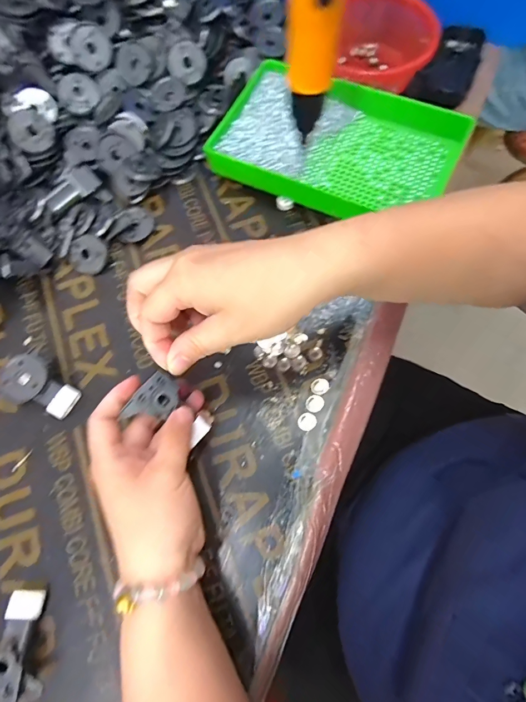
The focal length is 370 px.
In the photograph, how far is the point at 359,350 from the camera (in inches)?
14.18

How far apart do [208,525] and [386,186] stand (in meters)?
0.380

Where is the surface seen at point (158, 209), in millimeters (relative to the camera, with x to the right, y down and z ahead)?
(-118, -160, 420)

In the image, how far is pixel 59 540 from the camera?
321mm

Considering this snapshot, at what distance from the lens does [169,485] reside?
0.851 ft

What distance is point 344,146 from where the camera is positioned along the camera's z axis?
1.366 feet

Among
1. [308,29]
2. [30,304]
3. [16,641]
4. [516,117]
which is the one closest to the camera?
[308,29]

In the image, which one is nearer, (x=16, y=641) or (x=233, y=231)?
(x=16, y=641)

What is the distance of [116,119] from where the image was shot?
411 millimetres

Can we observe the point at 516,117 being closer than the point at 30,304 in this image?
No

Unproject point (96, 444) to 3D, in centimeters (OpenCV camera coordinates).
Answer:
(-12.3, 6.9, 27.4)

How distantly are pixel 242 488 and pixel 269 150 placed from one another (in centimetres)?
35.4

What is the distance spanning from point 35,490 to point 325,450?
265 millimetres

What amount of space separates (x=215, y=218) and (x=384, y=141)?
0.208 meters

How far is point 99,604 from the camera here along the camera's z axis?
30.3 centimetres

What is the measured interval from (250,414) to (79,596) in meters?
0.202

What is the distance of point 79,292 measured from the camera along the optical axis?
15.61 inches

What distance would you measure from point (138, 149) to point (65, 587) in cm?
44.6

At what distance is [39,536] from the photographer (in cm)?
32.4

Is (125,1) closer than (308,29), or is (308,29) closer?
(308,29)

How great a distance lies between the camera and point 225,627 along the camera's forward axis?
0.964 feet

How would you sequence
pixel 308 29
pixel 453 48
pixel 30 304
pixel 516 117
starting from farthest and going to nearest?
1. pixel 516 117
2. pixel 453 48
3. pixel 30 304
4. pixel 308 29

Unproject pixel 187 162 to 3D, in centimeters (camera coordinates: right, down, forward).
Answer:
(-8.7, -21.7, 42.8)
